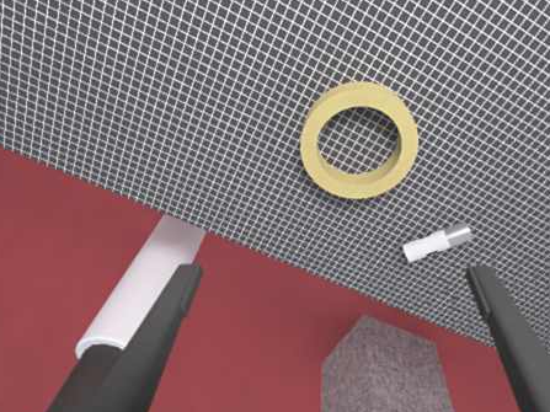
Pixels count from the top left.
Input: From where this photo was taken, how far away is the battery near x=437, y=241?
A) 0.20 meters
B) 0.71 meters
C) 0.38 meters
Output: C
Input: What depth would a depth sensor at the camera report for the spot at x=165, y=381?
A) 3.35 meters
B) 2.22 meters
Output: B
Input: Quick one: depth of the spot at x=391, y=132?
A) 0.08 meters
B) 0.34 meters
C) 0.04 meters
D) 0.17 meters
Output: B
Input: What distance separates the spot at x=203, y=305 from the camera?
A) 1.85 meters
B) 3.56 meters
C) 0.96 meters
Output: A
Input: whats closer to the camera the spot at x=320, y=304 or the spot at x=193, y=202
A) the spot at x=320, y=304
B) the spot at x=193, y=202
Output: B
Input: What's the distance from my viewpoint to the spot at x=213, y=49?
A) 0.50 meters
B) 0.33 meters
C) 0.14 meters
D) 0.22 meters
Output: B
